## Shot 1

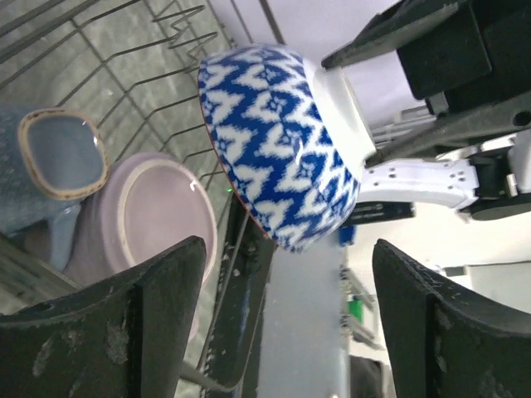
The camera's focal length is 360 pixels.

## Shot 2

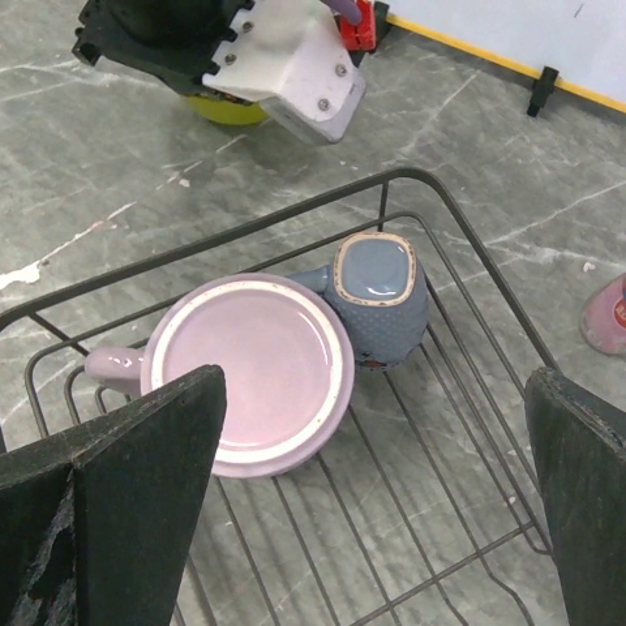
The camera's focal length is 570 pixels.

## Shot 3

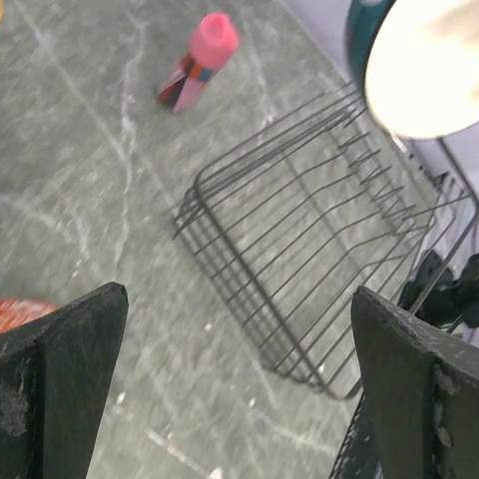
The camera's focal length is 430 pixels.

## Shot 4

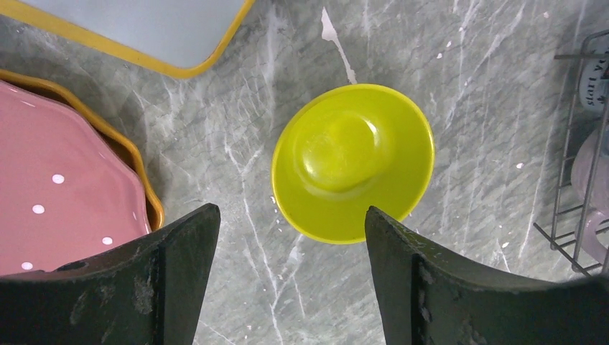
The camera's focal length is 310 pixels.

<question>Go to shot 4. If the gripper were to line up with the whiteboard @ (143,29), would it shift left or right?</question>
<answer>Left.</answer>
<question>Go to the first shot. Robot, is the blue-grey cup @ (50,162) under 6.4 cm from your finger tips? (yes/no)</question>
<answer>No.</answer>
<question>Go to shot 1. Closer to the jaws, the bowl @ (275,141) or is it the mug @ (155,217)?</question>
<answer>The bowl.</answer>
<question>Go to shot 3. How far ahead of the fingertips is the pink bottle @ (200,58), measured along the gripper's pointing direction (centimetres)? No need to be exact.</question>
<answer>Around 32 cm.</answer>
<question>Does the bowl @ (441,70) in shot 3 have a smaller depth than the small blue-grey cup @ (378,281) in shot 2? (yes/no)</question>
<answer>Yes.</answer>
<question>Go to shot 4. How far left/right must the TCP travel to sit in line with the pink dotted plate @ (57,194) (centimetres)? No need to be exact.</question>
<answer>15 cm left.</answer>
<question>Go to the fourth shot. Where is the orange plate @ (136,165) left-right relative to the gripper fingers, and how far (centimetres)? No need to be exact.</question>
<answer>10 cm left.</answer>
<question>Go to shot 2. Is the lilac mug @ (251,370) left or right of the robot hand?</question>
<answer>Left.</answer>
